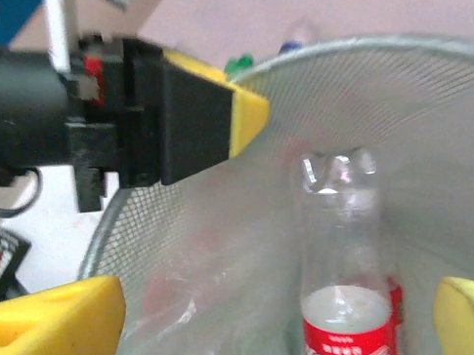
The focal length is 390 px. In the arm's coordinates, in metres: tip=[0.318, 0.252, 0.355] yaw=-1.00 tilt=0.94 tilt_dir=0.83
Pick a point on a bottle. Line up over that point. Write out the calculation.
Bottle: pixel (346, 335)
Spot straight below the gripper: (368, 319)
Error right in the picture ≈ -0.014 m
Error up in the picture ≈ -0.010 m
Picture right, in the arm's axes = (cos(yaw), sin(yaw)) = (cos(-1.00), sin(-1.00)) = (0.540, -0.841)
Picture up, in the arm's axes = (-sin(yaw), cos(yaw)) = (0.841, 0.540)
Move = error right · picture right + error up · picture up = -0.014 · (0.540, -0.841) + (-0.010) · (0.841, 0.540) = (-0.016, 0.006) m
New position = tip + move = (0.318, 0.252) + (-0.016, 0.006) = (0.302, 0.258) m
Distance to move = √((-0.016)² + 0.006²) = 0.017 m
Lined up before moving (within 0.02 m)? 0.017 < 0.02, so yes
